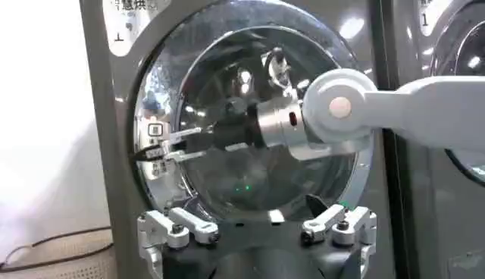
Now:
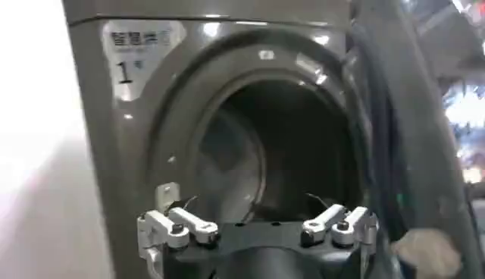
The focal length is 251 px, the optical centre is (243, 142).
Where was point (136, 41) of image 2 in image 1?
[128, 6]
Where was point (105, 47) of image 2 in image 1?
[104, 12]
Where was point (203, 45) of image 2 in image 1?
[184, 10]
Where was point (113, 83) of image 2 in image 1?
[109, 41]
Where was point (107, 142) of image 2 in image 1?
[103, 88]
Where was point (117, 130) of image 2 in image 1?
[111, 79]
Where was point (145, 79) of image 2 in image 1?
[133, 39]
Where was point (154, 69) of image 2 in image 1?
[142, 30]
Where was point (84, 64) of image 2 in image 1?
[88, 25]
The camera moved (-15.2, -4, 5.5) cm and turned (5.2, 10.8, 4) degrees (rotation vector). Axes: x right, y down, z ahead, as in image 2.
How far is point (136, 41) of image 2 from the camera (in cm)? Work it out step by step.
Match in image 1: (128, 6)
Lens distortion: small
Without the rotation = (128, 6) rotated by (-5.2, -10.8, -4) degrees = (62, 31)
Parallax in x = 62 − 136 = -74 px
Pixels from centre = 62 − 243 = -181 px
Depth = (focal length × move right − pixels from centre × move ahead) / parallax = (251 × (-15.2) − (-181) × 5.5) / (-74) = (-3815.2 − (-995.5)) / (-74) = -2819.7 / (-74) = 38.1 cm
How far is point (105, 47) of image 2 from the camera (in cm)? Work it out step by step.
Match in image 1: (104, 12)
Lens distortion: small
Without the rotation = (104, 12) rotated by (-5.2, -10.8, -4) degrees = (33, 37)
Parallax in x = 33 − 105 = -72 px
Pixels from centre = 33 − 243 = -210 px
Depth = (focal length × move right − pixels from centre × move ahead) / parallax = (251 × (-15.2) − (-210) × 5.5) / (-72) = (-3815.2 − (-1155)) / (-72) = -2660.2 / (-72) = 36.9 cm
